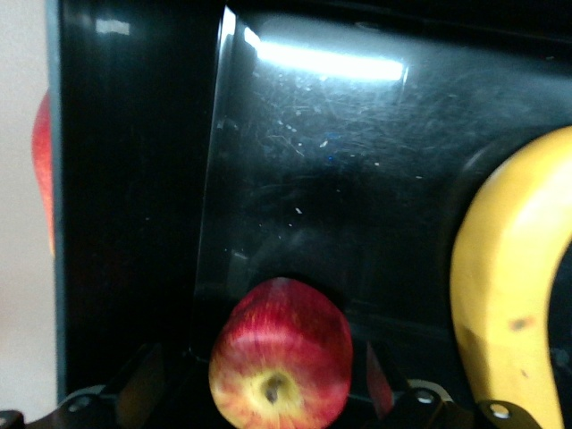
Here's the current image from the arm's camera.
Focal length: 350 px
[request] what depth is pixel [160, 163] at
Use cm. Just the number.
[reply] 14.8
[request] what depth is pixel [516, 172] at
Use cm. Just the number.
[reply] 15.3
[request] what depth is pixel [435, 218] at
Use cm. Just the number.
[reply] 18.5
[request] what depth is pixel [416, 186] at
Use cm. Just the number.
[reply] 18.2
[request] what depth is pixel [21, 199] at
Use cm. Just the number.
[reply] 21.5
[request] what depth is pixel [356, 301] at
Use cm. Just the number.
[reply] 20.4
